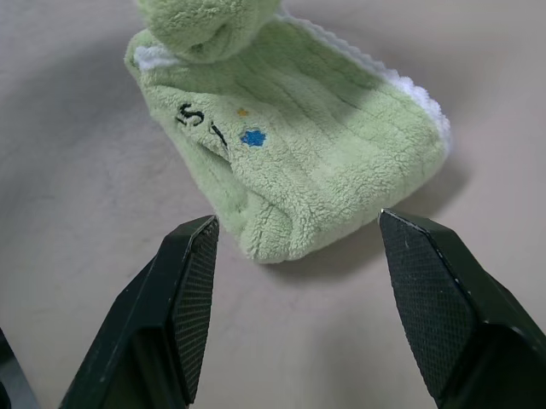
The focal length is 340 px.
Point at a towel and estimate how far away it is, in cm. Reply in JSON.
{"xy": [299, 163], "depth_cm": 14.9}
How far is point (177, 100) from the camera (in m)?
0.170
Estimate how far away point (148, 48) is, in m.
0.178
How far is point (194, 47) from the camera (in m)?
0.156
